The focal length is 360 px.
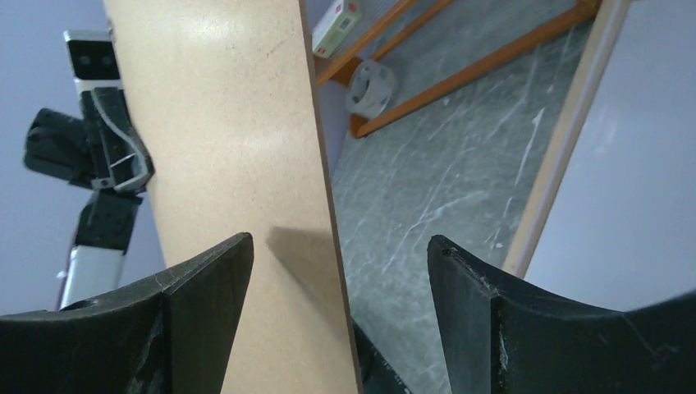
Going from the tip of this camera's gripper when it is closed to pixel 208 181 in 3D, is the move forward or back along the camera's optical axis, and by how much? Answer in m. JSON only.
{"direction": "forward", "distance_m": 0.061}

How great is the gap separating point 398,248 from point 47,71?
0.68 m

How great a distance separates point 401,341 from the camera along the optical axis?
0.56 metres

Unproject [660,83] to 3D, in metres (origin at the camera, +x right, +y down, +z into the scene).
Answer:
(0.288, -0.106, 0.332)

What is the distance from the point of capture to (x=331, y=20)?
580 millimetres

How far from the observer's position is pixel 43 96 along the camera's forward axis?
2.020 feet

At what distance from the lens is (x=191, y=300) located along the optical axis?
3.62 inches

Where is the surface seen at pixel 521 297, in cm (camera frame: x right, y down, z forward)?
(3.7, 2.3, 7.8)

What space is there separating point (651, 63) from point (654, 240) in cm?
17.2

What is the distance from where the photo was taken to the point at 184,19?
0.639ft

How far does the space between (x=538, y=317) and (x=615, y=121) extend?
392 millimetres

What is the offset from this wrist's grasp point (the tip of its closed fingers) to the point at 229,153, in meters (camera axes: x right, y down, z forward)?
(-0.057, -0.039, 0.029)

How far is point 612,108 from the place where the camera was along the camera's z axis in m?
0.36

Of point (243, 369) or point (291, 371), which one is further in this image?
point (243, 369)

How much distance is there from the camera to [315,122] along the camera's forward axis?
116 millimetres

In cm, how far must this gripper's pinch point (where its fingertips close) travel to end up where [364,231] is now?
57.6

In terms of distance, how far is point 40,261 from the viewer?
0.68 metres

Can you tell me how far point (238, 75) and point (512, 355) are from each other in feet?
0.47

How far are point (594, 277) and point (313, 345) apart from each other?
32.2 cm

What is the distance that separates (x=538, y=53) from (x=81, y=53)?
0.51 m

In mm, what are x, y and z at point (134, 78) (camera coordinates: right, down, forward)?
(-189, -100, 302)

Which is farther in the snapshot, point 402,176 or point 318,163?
point 402,176

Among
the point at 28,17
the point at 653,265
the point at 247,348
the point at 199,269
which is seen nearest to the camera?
the point at 199,269

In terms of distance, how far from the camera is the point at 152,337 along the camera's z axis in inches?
2.94

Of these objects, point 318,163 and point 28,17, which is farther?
point 28,17

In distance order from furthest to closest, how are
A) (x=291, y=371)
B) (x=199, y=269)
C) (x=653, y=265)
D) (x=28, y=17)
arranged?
(x=28, y=17) → (x=653, y=265) → (x=291, y=371) → (x=199, y=269)

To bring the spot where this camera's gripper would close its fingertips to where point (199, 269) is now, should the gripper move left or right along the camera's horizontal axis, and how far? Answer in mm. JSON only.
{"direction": "left", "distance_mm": 38}
